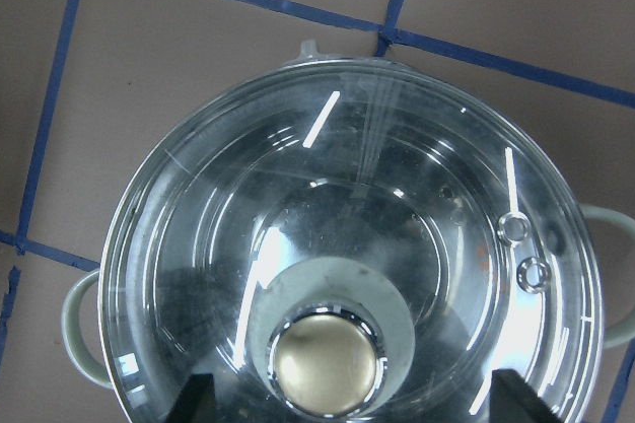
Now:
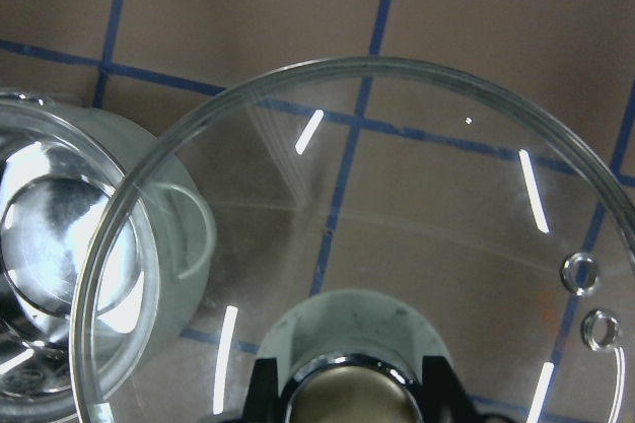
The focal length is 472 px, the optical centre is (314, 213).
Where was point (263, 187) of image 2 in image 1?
hidden
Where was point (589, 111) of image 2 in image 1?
out of view
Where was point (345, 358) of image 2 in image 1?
moved
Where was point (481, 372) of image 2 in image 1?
out of view
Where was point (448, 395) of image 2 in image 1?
on the gripper
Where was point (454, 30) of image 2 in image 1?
out of view
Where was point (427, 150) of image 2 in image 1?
out of view
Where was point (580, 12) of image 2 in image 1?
out of view
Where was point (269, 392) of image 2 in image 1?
on the gripper
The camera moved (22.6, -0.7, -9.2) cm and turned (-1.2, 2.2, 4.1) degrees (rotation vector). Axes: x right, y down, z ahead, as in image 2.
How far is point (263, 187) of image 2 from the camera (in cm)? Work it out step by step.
Match in image 1: hidden, so can't triangulate
Depth: about 45.8 cm
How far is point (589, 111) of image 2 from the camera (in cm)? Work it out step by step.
Match in image 1: out of view, so can't triangulate
Depth: about 42.1 cm
